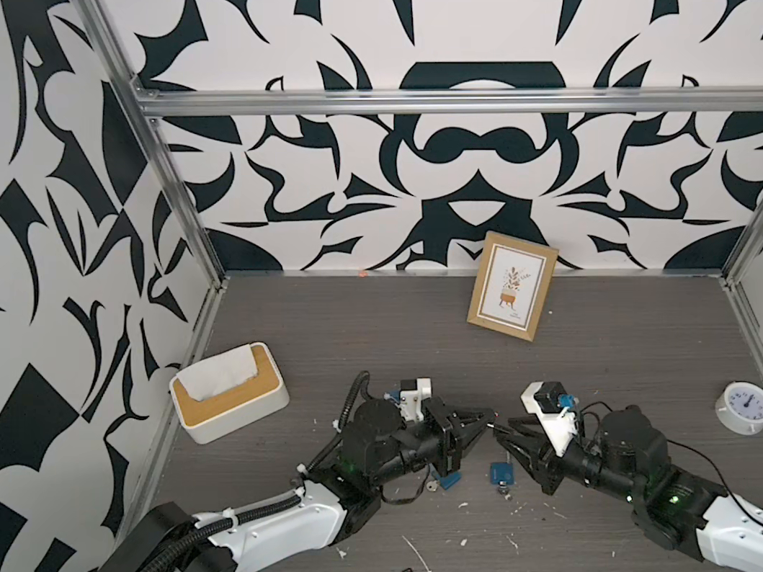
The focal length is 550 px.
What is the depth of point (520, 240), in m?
1.059
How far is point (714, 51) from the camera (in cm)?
91.0
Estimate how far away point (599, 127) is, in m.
1.020
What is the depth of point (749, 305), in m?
1.255
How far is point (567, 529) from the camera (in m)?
0.882
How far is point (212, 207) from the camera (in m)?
1.149
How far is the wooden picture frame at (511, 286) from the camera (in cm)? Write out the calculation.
Edges: (474, 277), (548, 296)
Physical size ≈ 15.3 cm
Size in pixels = √((548 - 474)² + (296 - 277)²) = 76 px
Depth = focal length × physical size / size in pixels = 550 × 15.3 / 76 = 110.7 cm
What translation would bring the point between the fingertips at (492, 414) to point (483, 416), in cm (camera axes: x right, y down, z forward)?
-1.3, 0.1, -0.5
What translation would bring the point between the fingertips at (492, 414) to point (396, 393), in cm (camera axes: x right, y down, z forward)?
-13.9, -2.9, 0.8
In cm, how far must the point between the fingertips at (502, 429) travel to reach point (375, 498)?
21.0
